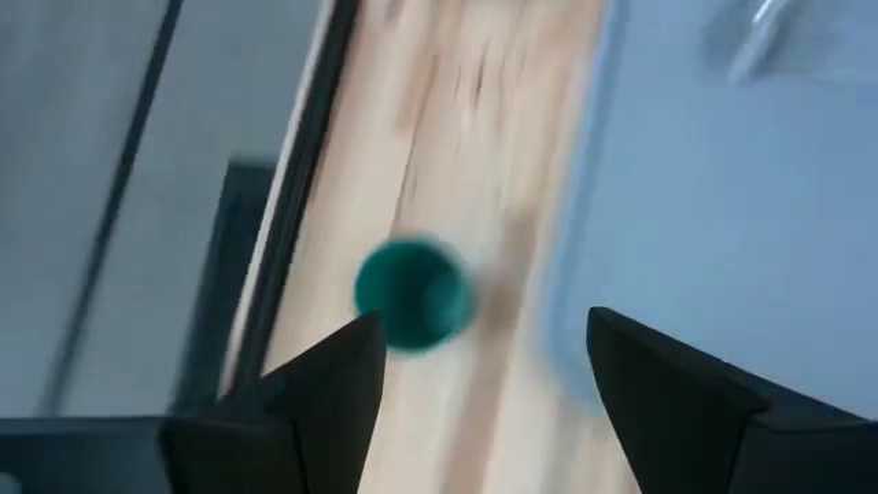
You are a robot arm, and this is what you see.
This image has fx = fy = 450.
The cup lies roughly 0.281 m from the fingertips.
